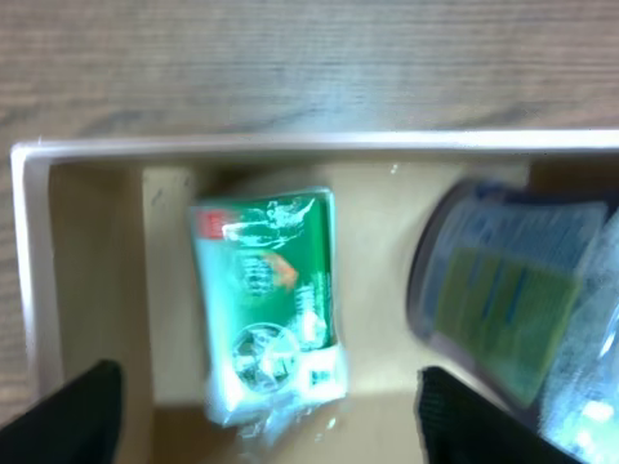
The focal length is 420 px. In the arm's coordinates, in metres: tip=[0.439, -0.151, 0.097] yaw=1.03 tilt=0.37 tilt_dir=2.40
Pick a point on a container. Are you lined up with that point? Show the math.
Container: at (106, 192)
Going straight down, the gripper lands at: (259, 305)
Gap right in the picture ≈ -0.053 m
Gap up in the picture ≈ 0.043 m
Picture right, in the arm's axes = (cos(yaw), sin(yaw)) = (cos(1.03), sin(1.03)) = (0.515, 0.857)
Picture up, in the arm's axes = (-sin(yaw), cos(yaw)) = (-0.857, 0.515)
Move = gap right × picture right + gap up × picture up = -0.053 × (0.515, 0.857) + 0.043 × (-0.857, 0.515) = (-0.064, -0.023) m
New position = tip + move = (0.439, -0.151) + (-0.064, -0.023) = (0.375, -0.174) m
Length of the move = √((-0.064)² + (-0.023)²) = 0.068 m
Lined up (within 0.02 m)? 0.068 ≥ 0.02, so no
